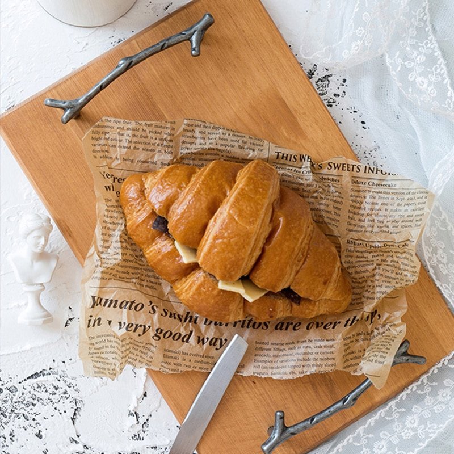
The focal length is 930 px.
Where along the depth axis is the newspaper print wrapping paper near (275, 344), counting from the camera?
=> 60.6 centimeters
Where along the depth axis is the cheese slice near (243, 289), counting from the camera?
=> 56.3 centimeters
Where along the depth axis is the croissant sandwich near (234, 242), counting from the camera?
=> 54.2 centimeters
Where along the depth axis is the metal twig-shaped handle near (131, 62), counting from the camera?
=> 57.1 centimeters
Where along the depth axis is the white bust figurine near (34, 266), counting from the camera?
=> 62.4 centimeters
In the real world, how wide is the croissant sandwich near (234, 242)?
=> 10.0 centimeters
